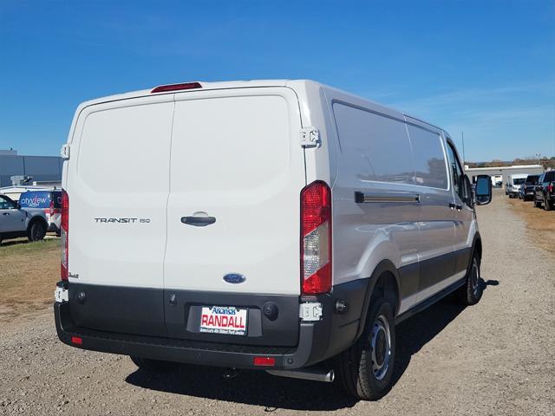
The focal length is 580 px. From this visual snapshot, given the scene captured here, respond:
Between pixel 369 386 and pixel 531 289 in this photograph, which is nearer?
pixel 369 386

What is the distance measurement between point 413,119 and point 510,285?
461 centimetres

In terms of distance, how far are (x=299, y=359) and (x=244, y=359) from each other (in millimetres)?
348

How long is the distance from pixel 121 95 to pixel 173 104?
0.50 m

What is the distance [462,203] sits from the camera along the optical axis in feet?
23.4

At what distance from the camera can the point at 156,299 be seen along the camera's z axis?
3.92m

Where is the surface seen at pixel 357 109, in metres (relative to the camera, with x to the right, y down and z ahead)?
(0.60, -0.73, 4.34)

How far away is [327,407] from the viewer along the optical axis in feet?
14.1

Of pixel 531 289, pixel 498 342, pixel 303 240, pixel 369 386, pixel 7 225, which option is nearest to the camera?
pixel 303 240

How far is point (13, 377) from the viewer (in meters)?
5.09

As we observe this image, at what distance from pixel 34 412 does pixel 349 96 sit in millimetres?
3269

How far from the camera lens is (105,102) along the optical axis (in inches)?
171

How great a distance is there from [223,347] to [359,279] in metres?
1.02

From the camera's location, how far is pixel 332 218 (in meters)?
3.64

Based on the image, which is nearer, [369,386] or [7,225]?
[369,386]

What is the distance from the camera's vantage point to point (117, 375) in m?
5.10

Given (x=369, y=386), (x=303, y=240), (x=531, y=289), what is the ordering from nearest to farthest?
(x=303, y=240) < (x=369, y=386) < (x=531, y=289)

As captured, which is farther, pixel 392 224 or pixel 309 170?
pixel 392 224

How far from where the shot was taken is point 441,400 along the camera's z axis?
4.37 metres

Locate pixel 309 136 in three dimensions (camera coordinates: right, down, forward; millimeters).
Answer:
(194, -439, 3576)

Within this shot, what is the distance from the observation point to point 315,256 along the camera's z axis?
3555 mm

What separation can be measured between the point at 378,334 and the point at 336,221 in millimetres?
1271

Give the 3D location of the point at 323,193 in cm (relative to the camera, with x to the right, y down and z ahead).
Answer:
(28, -9, 359)
